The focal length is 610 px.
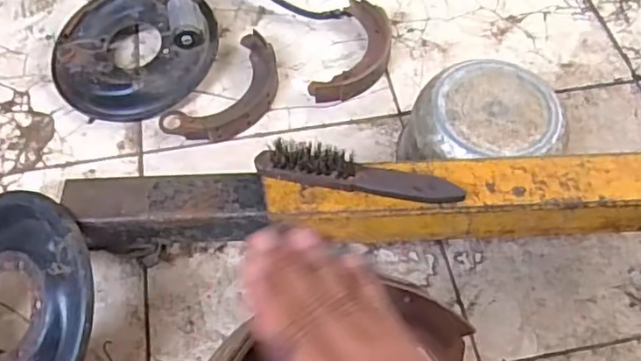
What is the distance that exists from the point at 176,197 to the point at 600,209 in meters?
0.480

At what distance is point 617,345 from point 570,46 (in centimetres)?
50.6

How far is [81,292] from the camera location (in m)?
0.629

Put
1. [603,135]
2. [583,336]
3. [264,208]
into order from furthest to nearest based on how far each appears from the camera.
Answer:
1. [603,135]
2. [583,336]
3. [264,208]

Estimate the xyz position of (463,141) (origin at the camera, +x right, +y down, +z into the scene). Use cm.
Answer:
(18.2, -5.0, 77.4)

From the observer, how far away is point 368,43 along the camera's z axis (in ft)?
3.348

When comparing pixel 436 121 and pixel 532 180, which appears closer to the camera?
pixel 532 180

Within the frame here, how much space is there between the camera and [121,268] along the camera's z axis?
0.816 meters

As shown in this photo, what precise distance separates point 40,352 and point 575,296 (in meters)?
0.653

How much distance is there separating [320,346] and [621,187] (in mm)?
525

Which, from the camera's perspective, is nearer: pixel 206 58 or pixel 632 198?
pixel 632 198

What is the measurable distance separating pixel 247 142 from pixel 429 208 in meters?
0.346

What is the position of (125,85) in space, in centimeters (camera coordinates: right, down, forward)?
(-29.9, -14.6, 93.5)

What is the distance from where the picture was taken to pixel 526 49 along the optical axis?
1016mm

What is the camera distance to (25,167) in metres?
0.910

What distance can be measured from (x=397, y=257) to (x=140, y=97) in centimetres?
45.3

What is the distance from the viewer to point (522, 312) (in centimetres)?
78.2

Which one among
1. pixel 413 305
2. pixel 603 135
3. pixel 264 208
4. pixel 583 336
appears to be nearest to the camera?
pixel 413 305

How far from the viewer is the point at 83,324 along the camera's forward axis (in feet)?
2.035

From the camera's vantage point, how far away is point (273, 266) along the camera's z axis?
30.4 centimetres

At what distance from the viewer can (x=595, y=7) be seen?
41.96 inches

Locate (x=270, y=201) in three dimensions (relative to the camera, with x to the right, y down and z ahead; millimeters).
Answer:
(-56, 24, 678)
